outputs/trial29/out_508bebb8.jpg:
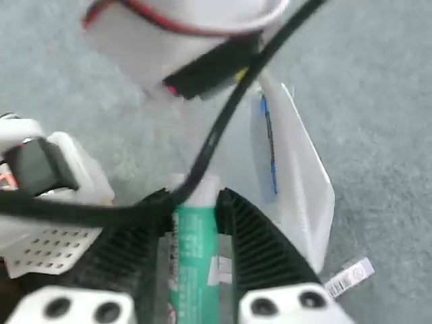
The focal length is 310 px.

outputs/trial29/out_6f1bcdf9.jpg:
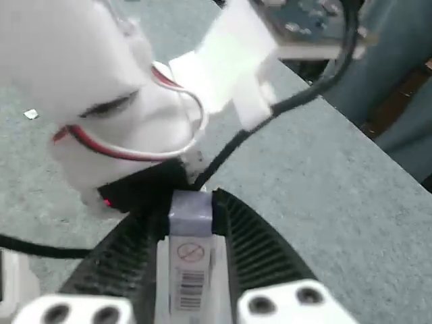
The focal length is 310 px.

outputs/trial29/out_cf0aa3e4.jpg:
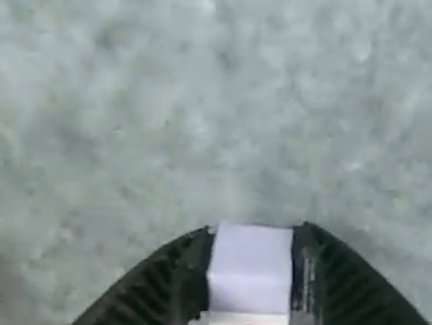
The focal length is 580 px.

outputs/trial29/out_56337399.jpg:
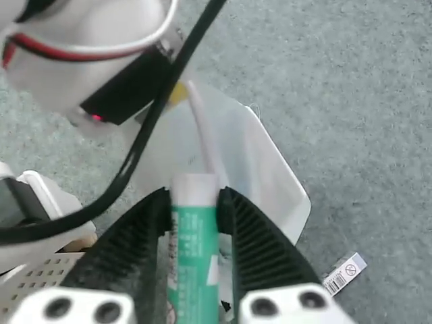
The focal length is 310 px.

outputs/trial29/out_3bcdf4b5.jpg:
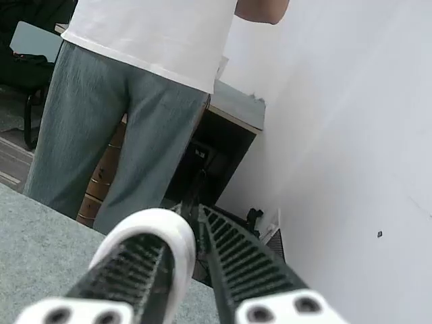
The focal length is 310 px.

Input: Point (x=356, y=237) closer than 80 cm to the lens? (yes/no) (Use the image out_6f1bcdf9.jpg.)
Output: yes
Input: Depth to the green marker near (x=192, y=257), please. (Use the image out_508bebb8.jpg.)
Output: Looks like 11.9 cm.
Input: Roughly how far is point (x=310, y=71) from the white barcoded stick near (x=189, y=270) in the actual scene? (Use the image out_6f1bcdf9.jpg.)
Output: Around 166.6 cm.
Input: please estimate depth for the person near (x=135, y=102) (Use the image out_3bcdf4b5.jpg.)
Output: 77.4 cm, roughly.
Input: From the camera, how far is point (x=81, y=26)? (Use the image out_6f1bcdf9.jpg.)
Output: I'd say 9.3 cm.
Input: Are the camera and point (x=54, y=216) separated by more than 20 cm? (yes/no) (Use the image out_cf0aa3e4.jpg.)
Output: no
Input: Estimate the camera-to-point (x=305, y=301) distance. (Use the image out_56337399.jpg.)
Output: I'd say 7.7 cm.
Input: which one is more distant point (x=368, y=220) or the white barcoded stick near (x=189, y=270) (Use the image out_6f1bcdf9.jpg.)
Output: Point (x=368, y=220) is further.
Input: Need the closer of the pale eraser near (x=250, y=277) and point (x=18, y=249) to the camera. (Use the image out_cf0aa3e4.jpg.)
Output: The pale eraser near (x=250, y=277), I think.
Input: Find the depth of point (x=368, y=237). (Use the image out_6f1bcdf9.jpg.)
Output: Depth: 37.9 cm.
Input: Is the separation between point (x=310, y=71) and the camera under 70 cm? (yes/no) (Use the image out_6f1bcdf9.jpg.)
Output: no
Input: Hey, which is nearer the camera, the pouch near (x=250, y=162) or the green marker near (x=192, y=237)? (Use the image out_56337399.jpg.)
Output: It's the green marker.
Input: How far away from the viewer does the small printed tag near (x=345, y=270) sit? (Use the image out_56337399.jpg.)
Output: I'd say 27.8 cm.
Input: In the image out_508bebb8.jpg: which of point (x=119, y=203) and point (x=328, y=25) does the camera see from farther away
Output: I'd go with point (x=328, y=25).
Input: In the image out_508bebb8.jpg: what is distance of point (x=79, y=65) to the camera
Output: Close to 31.5 cm.
